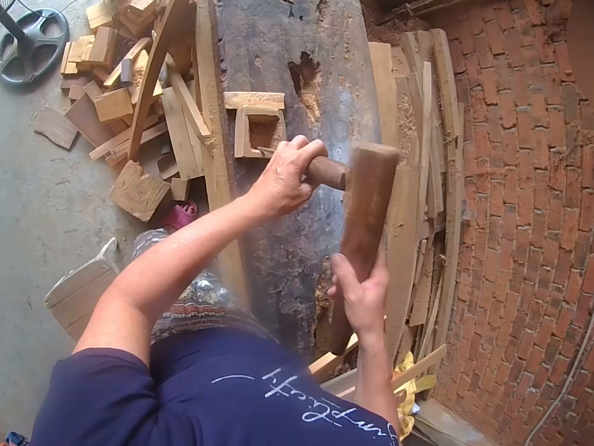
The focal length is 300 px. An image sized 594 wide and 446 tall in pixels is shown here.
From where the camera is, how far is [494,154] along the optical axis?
1206 millimetres

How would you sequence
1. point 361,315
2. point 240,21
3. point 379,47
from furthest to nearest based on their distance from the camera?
point 379,47, point 240,21, point 361,315

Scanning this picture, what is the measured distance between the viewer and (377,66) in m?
0.94

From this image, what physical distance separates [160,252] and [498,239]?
153.0 centimetres

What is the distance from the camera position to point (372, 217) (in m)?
0.33

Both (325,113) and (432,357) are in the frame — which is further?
(432,357)

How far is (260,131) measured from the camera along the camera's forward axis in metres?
0.54

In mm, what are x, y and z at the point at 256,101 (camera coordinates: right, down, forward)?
(-78, -239, 546)

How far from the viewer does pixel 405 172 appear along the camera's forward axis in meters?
1.04

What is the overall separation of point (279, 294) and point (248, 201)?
0.35 meters

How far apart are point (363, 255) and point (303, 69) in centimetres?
47.9

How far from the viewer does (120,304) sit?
247mm

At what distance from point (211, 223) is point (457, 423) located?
89.72 inches

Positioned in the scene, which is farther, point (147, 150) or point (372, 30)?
point (372, 30)

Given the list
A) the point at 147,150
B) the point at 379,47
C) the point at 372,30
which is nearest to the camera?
the point at 379,47

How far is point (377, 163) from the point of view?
0.30 meters

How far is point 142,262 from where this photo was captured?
0.29 metres

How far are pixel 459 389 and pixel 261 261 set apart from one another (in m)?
1.89

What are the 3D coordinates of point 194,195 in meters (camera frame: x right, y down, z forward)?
(-0.416, -0.114, 1.156)

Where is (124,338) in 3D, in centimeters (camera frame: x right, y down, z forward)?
(-14.8, 10.0, 21.0)

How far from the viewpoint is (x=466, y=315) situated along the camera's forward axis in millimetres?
1529

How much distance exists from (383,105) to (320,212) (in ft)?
1.92

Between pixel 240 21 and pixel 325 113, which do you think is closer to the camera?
pixel 240 21
